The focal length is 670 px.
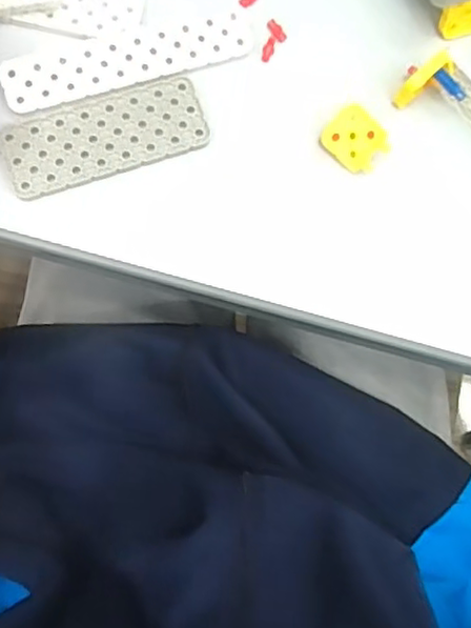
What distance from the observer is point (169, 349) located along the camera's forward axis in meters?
0.417

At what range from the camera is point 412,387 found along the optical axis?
0.474m

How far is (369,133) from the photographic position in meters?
0.339

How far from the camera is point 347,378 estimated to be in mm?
463

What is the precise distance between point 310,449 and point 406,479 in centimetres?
7.1

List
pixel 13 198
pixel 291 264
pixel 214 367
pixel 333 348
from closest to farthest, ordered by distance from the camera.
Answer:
pixel 13 198 → pixel 291 264 → pixel 214 367 → pixel 333 348

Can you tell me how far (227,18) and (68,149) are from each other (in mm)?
105

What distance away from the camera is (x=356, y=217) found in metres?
0.353

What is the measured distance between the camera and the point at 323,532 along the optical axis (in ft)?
1.078

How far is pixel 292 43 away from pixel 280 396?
0.686 ft

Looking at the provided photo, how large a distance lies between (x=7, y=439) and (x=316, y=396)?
20.3 centimetres

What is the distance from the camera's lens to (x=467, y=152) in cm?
35.6

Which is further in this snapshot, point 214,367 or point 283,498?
point 214,367

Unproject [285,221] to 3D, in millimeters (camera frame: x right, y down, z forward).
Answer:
(26, -48, 354)

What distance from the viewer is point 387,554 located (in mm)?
335

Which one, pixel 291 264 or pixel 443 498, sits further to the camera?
pixel 443 498

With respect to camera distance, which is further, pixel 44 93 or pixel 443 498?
pixel 443 498

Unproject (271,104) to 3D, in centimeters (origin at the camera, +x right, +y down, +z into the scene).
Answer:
(1.8, -10.7, 34.8)

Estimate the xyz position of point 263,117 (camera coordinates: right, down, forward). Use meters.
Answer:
(0.014, -0.101, 0.347)

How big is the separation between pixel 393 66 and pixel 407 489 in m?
0.265

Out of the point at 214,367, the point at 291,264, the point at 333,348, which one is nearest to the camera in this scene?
the point at 291,264

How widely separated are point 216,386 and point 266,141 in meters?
0.155

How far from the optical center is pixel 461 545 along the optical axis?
45.1 centimetres
